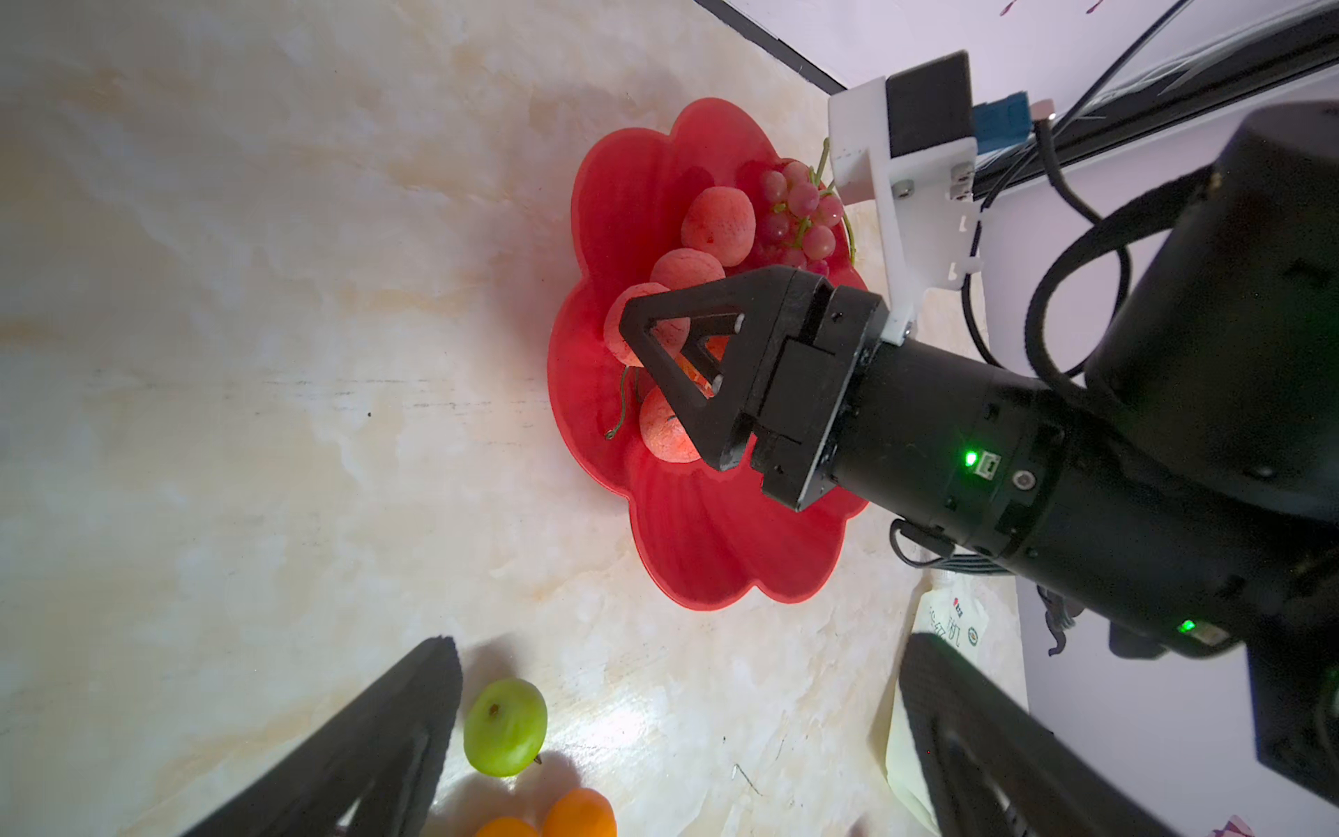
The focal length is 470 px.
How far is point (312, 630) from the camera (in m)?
0.164
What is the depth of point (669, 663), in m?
0.258
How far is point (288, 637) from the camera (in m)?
0.160
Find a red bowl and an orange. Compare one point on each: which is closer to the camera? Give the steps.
Red bowl: pixel (722, 542), depth ≈ 25.4 cm
Orange: pixel (583, 812), depth ≈ 19.7 cm
Depths: 19.7 < 25.4
Answer: orange
